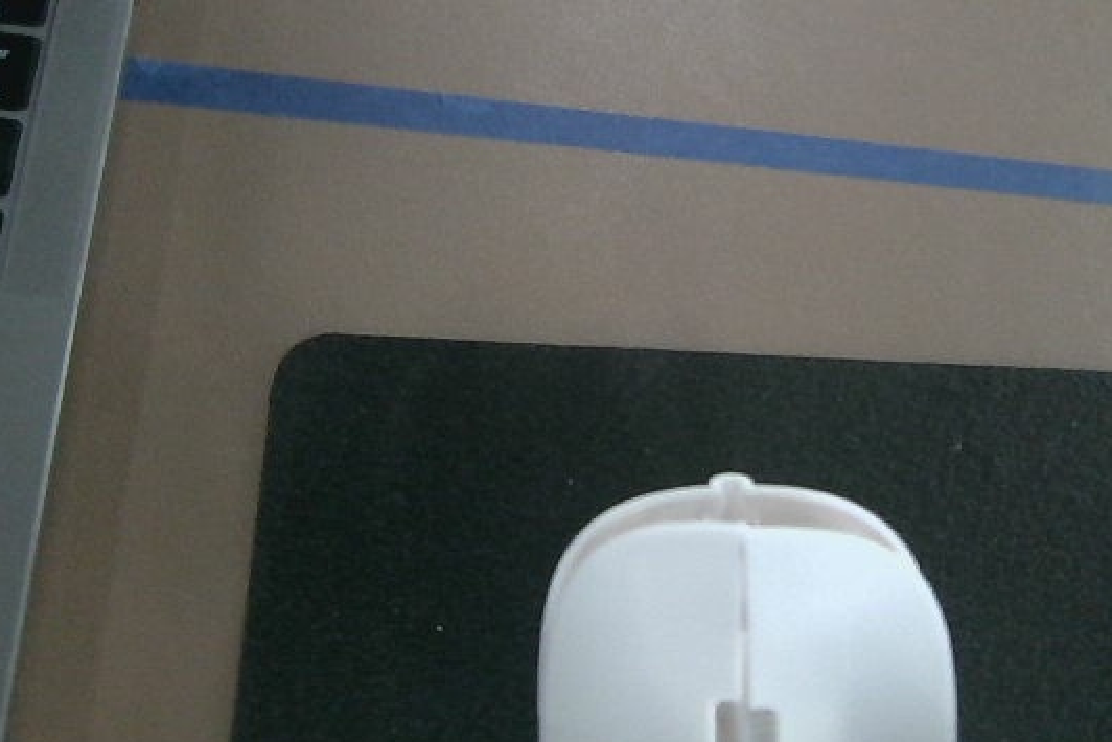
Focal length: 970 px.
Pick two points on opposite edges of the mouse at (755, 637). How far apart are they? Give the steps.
True size ≈ 5.9 cm
Opposite edges: (542, 637), (947, 637)
Apparent size = 947 − 542 = 405 px
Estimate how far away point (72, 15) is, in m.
0.199
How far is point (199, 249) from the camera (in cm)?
20.0
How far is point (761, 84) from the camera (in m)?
0.246
